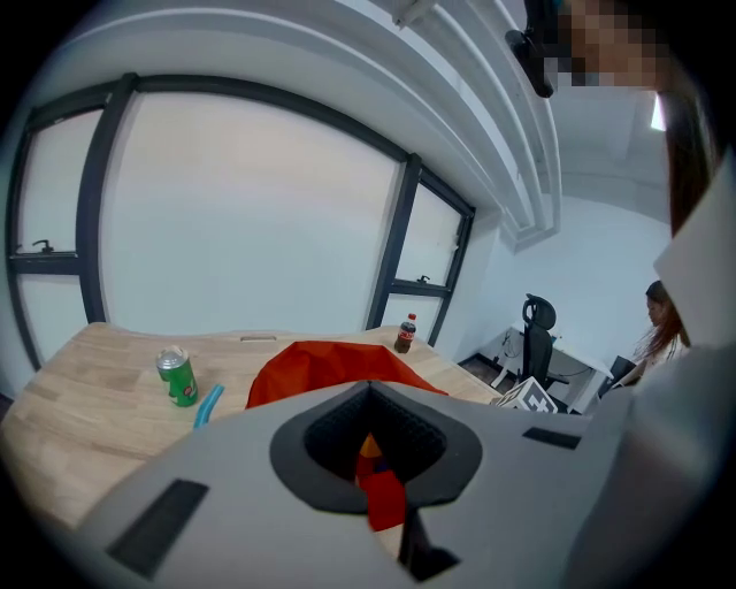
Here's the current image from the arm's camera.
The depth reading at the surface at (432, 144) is 75.3 cm.
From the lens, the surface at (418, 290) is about 138.4 cm away.
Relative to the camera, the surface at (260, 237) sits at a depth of 72.6 cm.
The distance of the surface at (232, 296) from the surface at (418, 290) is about 126.0 cm.
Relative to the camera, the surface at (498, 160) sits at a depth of 86.4 cm.
